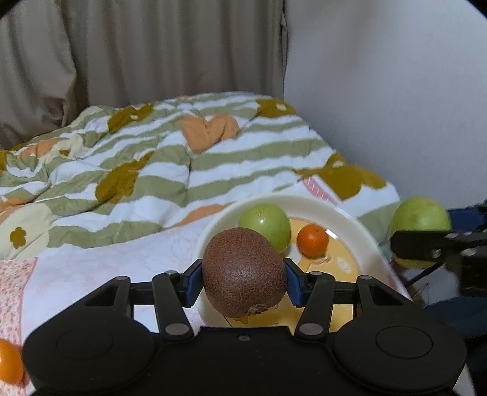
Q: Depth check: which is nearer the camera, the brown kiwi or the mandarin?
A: The brown kiwi
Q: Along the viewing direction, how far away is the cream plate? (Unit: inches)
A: 9.5 inches
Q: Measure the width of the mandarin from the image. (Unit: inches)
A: 1.4 inches
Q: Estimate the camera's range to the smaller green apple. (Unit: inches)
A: 8.7 inches
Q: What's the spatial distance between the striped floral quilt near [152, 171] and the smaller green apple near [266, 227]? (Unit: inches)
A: 17.6 inches
